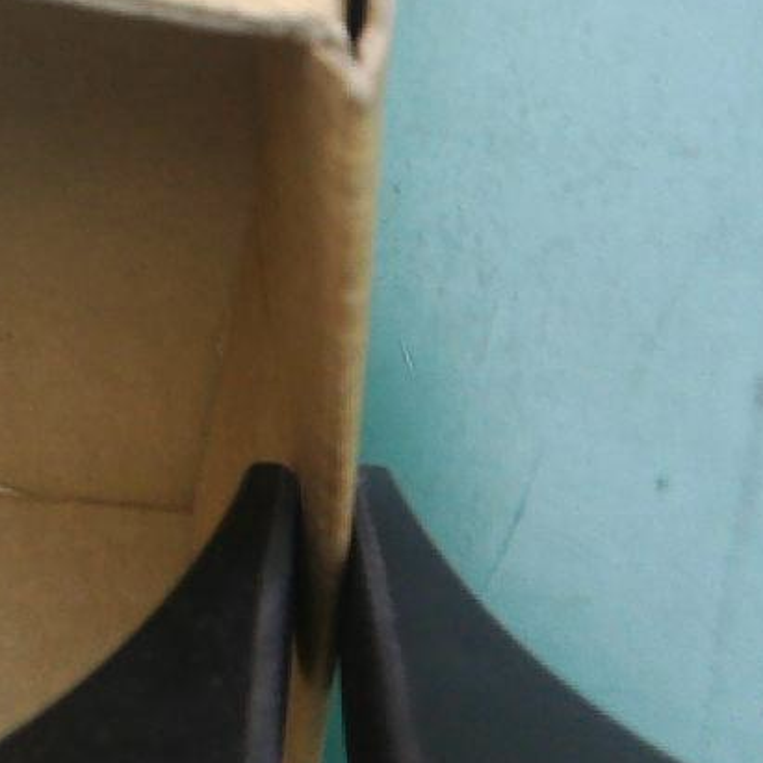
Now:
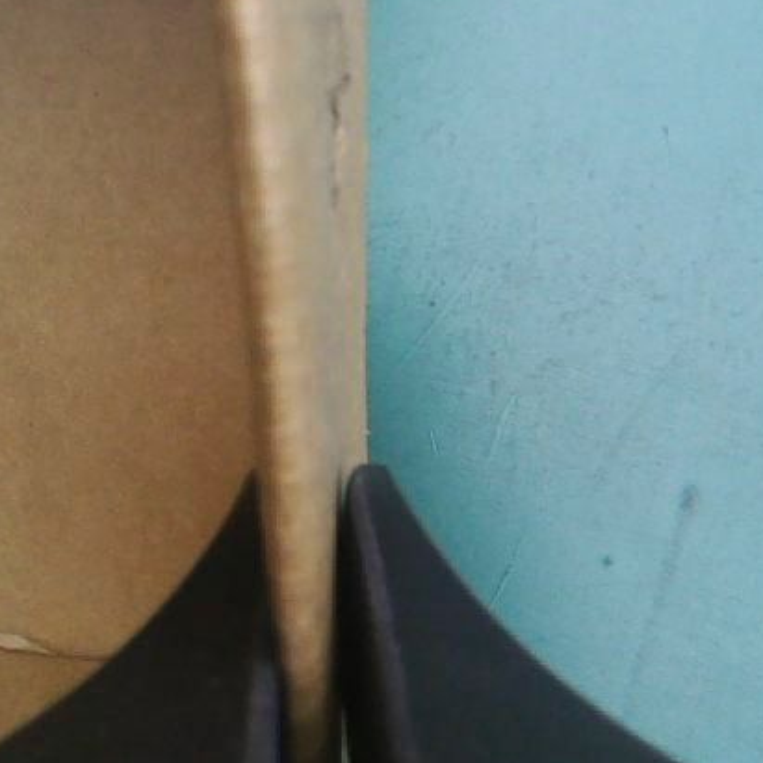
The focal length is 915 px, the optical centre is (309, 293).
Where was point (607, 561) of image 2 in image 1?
[662, 484]
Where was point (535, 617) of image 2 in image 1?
[567, 571]
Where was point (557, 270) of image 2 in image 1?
[556, 134]
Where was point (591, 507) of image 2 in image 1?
[630, 417]
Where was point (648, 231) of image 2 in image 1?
[666, 79]
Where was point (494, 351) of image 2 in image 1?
[483, 235]
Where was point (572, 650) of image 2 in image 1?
[625, 615]
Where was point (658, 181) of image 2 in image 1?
[670, 24]
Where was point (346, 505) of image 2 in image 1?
on the gripper
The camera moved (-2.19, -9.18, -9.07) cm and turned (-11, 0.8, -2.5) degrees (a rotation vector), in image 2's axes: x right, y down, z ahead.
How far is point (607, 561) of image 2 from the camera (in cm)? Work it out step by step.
Match in image 1: (662, 484)
Lens distortion: small
Corrected for the turn = (662, 484) rotated by (11, -0.8, 2.5) degrees = (635, 320)
Disparity in y = 320 - 561 = -241 px
Pixels from centre = 320 - 293 = 27 px
Depth = (focal length * move down - pixels from centre * move ahead) / disparity = (915 * (-9.18) - 27 * (-9.07)) / (-241) = (-8399.7 - (-244.89)) / (-241) = -8154.81 / (-241) = 33.8 cm
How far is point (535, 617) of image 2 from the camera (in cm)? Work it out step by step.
Match in image 1: (567, 571)
Lens distortion: small
Corrected for the turn = (567, 571) rotated by (11, -0.8, 2.5) degrees = (535, 397)
Disparity in y = 397 - 617 = -220 px
Pixels from centre = 397 - 293 = 104 px
Depth = (focal length * move down - pixels from centre * move ahead) / disparity = (915 * (-9.18) - 104 * (-9.07)) / (-220) = (-8399.7 - (-943.28)) / (-220) = -7456.42 / (-220) = 33.9 cm
